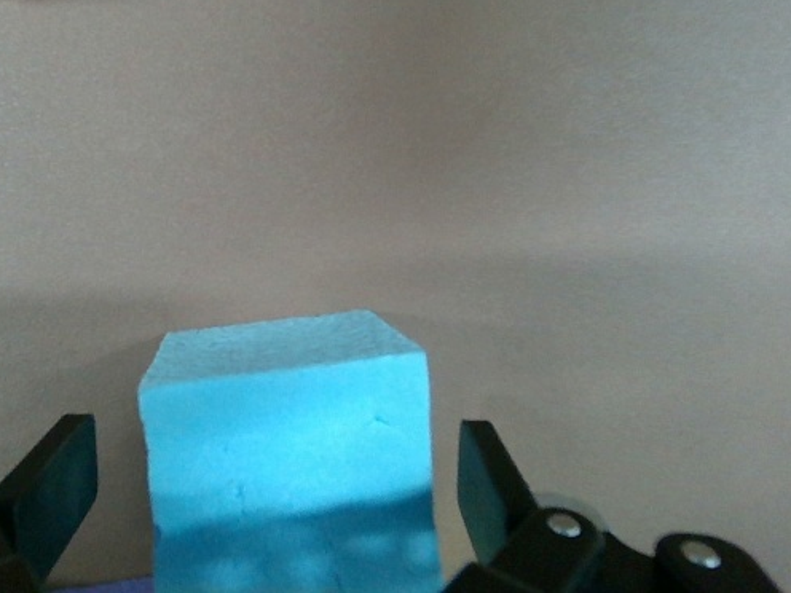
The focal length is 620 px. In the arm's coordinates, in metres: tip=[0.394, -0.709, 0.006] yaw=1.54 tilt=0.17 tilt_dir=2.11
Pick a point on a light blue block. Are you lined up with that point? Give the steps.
Light blue block: pixel (286, 442)
Where the gripper would land: (278, 450)
Offset right in the picture ≈ -0.002 m
Offset up in the picture ≈ 0.019 m
Picture right, in the arm's axes = (cos(yaw), sin(yaw)) = (cos(1.54), sin(1.54)) = (0.031, 1.000)
Picture up, in the arm's axes = (-sin(yaw), cos(yaw)) = (-1.000, 0.031)
Move = offset right × picture right + offset up × picture up = -0.002 × (0.031, 1.000) + 0.019 × (-1.000, 0.031) = (-0.019, -0.001) m
Goal = tip + move = (0.394, -0.709) + (-0.019, -0.001) = (0.375, -0.710) m
Length of the move = √((-0.019)² + (-0.001)²) = 0.019 m
Lined up (within 0.02 m)? 0.019 < 0.02, so yes
